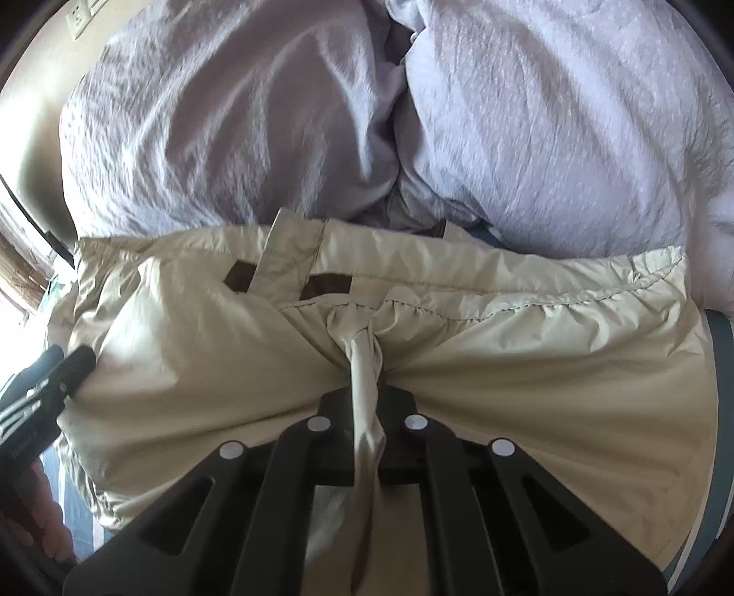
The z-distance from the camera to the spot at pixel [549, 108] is 0.107 metres.
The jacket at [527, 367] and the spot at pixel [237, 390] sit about 0.124 metres from each other.
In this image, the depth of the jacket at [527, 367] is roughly 0.105 metres.
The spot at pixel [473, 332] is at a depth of 0.114 metres.
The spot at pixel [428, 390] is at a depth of 0.113 metres.
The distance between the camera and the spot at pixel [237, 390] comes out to 0.106 metres.
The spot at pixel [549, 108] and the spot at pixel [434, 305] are 0.135 metres apart.
